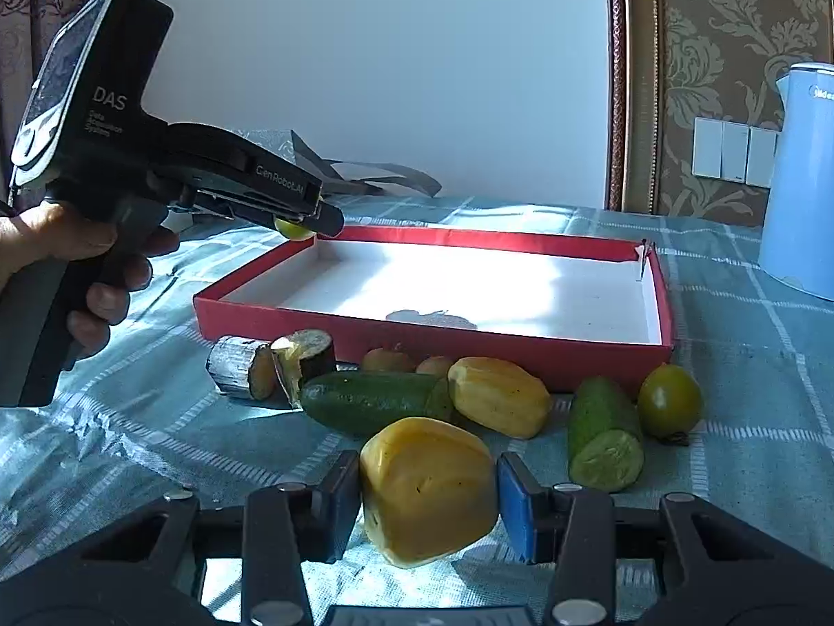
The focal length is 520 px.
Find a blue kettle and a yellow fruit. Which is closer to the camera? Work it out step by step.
Blue kettle: pixel (830, 233), depth ≈ 37.9 cm
Yellow fruit: pixel (427, 476), depth ≈ 12.2 cm
Depths: 12.2 < 37.9
Closer: yellow fruit
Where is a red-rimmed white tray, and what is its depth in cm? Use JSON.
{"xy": [565, 307], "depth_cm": 37.6}
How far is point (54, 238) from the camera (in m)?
0.152
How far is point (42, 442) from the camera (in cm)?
24.1
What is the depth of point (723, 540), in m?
0.072
